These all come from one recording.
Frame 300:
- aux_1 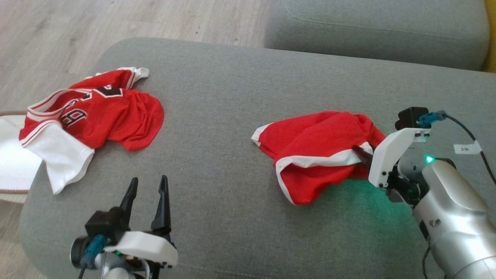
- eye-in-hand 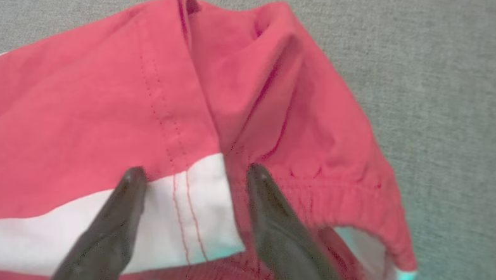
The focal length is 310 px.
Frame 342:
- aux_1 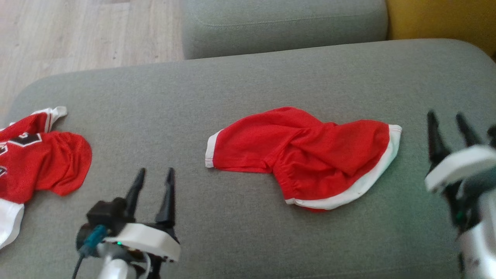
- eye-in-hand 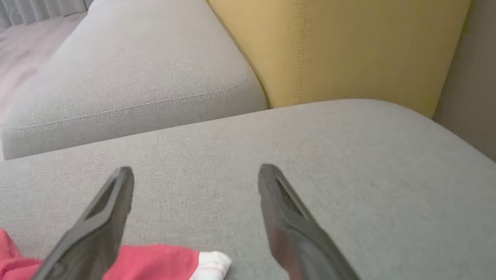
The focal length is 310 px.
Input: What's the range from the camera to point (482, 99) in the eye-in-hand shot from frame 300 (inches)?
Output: 5.8
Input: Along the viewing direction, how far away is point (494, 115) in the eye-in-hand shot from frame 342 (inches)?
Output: 23.1
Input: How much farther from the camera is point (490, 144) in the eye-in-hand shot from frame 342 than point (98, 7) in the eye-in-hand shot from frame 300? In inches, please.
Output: 16.2
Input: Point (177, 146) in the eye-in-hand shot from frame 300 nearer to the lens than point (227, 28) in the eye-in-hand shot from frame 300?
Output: Yes.
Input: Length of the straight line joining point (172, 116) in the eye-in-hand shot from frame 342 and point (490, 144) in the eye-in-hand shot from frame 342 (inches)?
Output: 22.2
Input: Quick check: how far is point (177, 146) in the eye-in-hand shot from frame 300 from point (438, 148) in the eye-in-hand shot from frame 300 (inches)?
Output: 4.2
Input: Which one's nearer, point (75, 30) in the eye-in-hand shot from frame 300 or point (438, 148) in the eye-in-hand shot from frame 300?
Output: point (438, 148) in the eye-in-hand shot from frame 300
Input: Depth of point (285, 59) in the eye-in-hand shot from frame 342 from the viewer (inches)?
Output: 23.1
